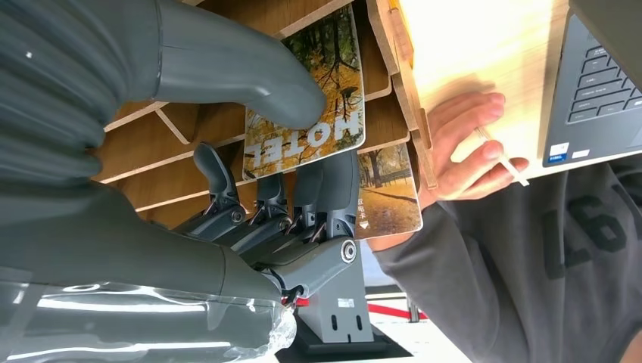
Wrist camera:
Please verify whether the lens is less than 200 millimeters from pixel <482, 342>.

no

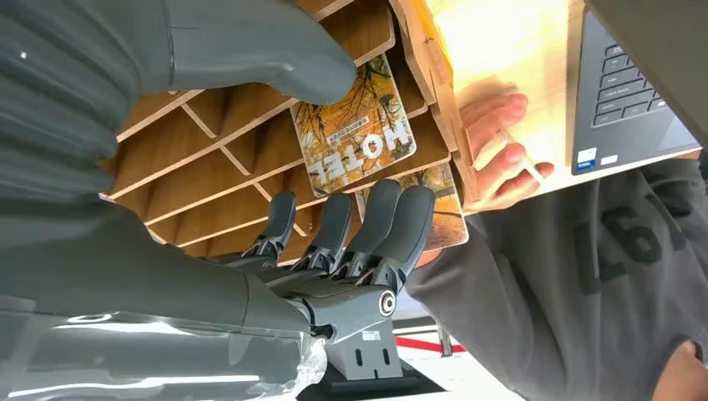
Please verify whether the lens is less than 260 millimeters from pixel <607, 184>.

no

